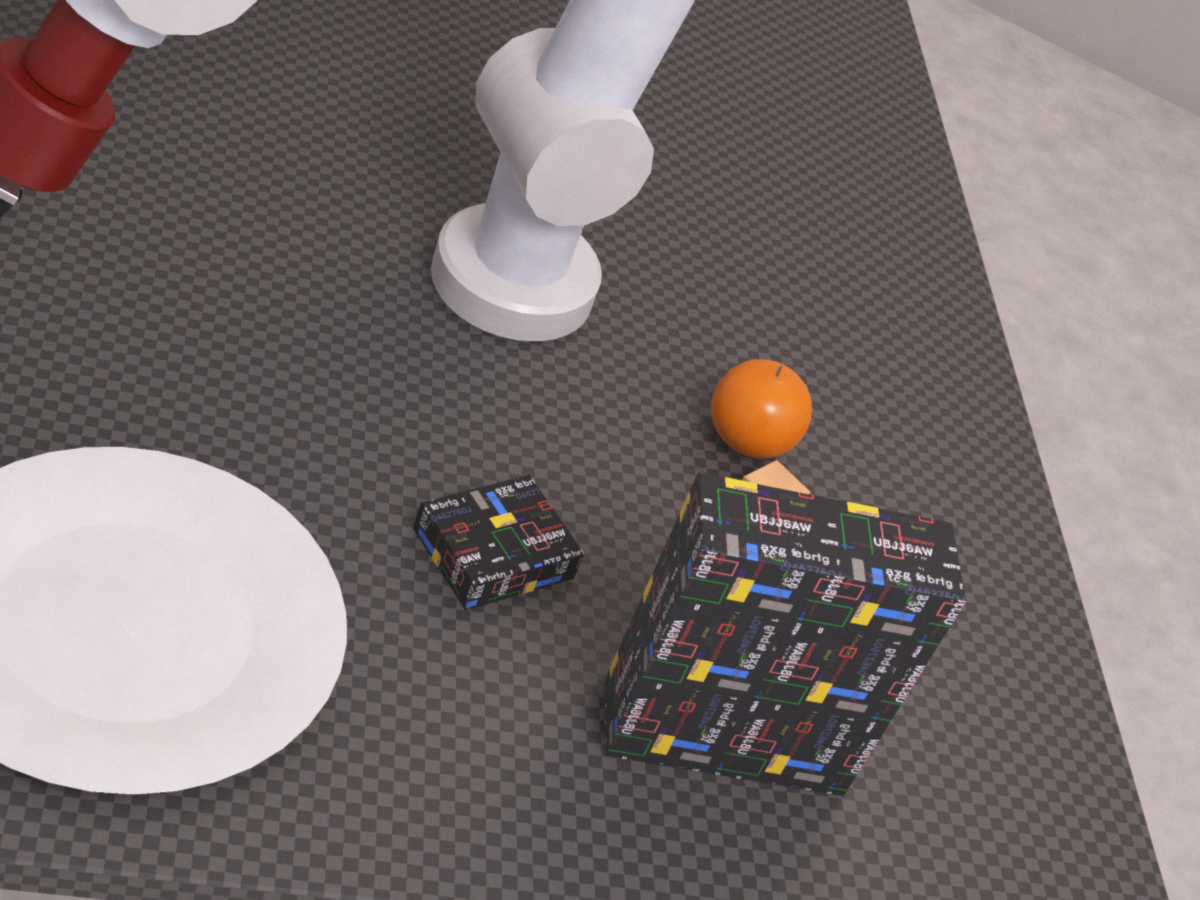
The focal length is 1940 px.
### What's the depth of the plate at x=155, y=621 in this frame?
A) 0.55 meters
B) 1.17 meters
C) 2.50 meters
B

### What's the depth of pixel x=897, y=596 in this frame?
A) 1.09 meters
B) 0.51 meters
A

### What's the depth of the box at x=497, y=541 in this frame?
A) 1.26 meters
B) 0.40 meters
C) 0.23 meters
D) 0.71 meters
A

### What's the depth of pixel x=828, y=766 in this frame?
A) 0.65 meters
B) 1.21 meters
B

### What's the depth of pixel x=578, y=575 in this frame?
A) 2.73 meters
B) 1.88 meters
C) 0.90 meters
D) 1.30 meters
D

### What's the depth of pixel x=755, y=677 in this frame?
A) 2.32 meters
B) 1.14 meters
B

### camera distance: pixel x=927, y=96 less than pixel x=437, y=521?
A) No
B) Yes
A

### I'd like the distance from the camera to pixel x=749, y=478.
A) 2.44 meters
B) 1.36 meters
B

